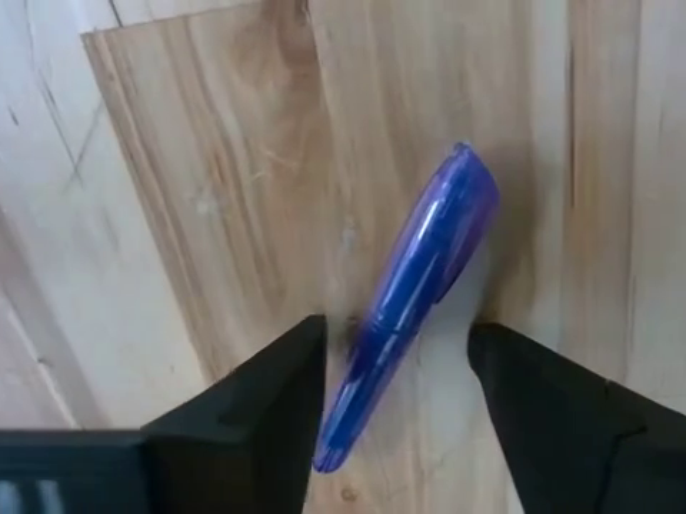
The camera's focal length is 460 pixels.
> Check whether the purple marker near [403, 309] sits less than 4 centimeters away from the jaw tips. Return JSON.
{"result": true}
